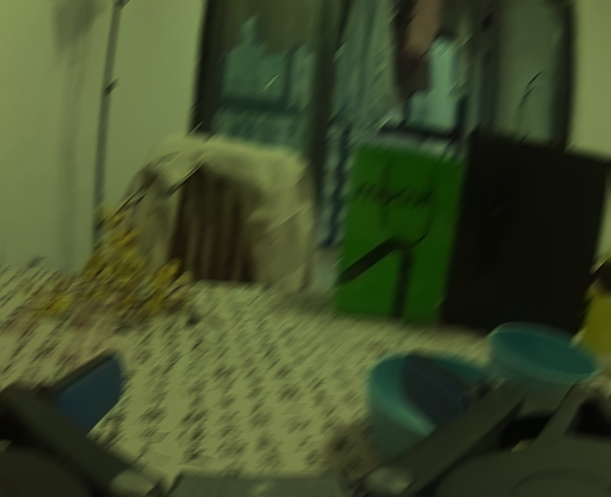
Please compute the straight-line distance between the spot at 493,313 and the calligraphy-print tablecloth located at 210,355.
47.4 centimetres
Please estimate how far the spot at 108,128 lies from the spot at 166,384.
157.9 centimetres
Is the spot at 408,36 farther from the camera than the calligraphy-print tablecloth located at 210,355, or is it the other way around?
the spot at 408,36
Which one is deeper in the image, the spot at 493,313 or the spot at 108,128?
the spot at 108,128
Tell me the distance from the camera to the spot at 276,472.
33.0 centimetres
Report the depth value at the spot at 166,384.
43.3 centimetres
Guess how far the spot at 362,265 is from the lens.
70.4 centimetres
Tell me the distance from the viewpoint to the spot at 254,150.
136.6 centimetres
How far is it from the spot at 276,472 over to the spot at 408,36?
291.0 centimetres
